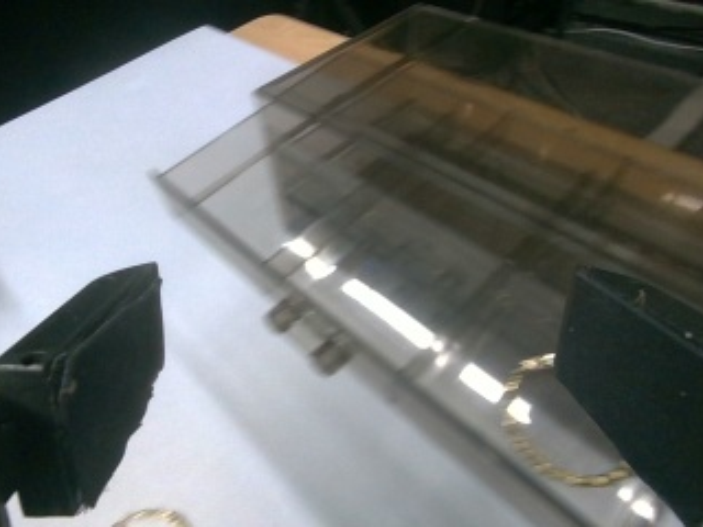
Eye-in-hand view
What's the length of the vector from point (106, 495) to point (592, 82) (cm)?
32.3

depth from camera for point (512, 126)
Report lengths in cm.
30.1

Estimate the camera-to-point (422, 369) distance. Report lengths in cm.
25.6

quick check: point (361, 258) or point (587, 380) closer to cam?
point (587, 380)

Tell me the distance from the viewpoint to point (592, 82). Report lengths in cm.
26.1

